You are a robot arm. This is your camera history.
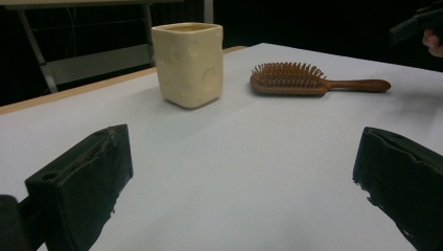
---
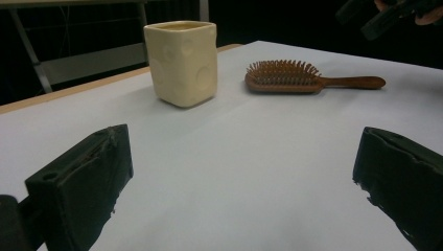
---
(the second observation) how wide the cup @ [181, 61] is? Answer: Approximately 0.098 meters.
